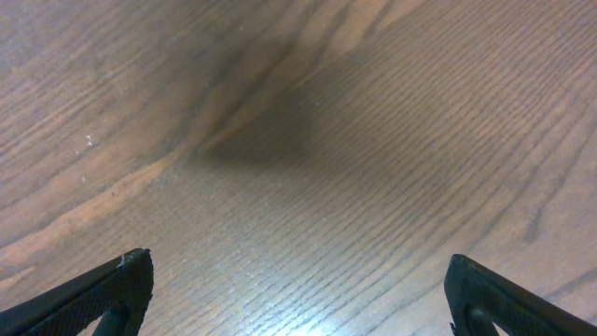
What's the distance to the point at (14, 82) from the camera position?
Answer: The point at (14, 82) sits about 22.1 cm away.
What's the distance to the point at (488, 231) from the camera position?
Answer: The point at (488, 231) sits about 20.3 cm away.
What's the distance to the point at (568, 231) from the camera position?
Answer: The point at (568, 231) sits about 20.2 cm away.
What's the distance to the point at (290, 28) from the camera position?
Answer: The point at (290, 28) sits about 22.2 cm away.
